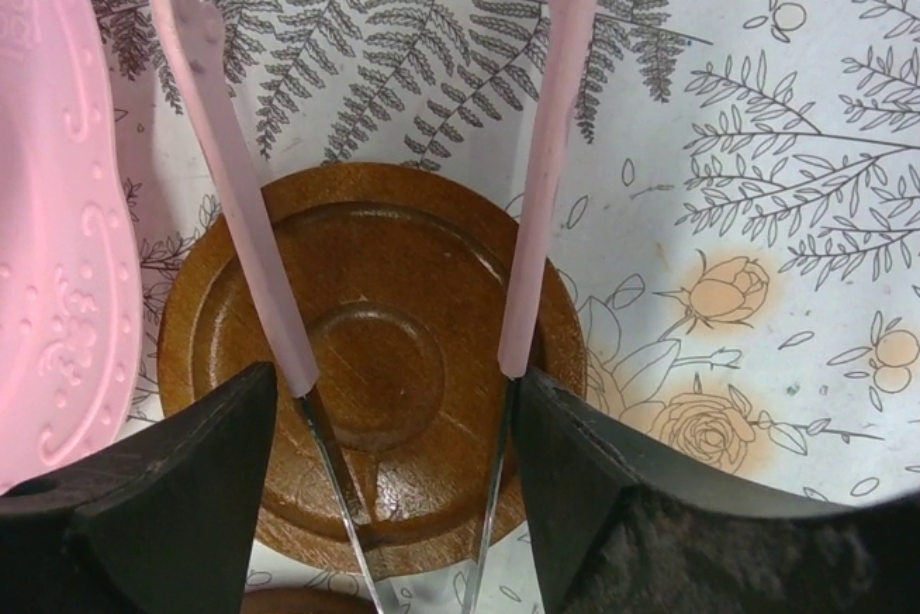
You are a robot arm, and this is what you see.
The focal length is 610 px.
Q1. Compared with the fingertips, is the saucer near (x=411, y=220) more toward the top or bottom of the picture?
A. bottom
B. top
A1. B

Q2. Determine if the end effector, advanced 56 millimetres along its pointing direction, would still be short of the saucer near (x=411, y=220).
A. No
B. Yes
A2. A

